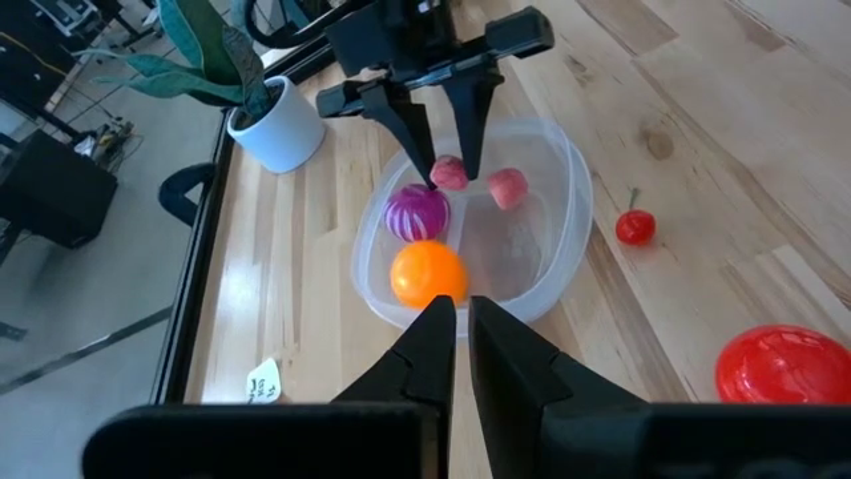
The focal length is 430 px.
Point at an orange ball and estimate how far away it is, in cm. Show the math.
Position in the image: (427, 272)
Opposite edges: (391, 274), (466, 274)
Size in the image = 466 - 391 = 75 px
True size ~ 5.2 cm
Depth = focal length * true size / size in the image = 430 * 5.2 / 75 = 29.8 cm
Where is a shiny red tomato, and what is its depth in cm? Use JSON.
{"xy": [785, 366], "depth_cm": 18.5}
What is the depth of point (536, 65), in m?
0.418
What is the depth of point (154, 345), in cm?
199.1
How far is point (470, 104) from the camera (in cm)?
30.1
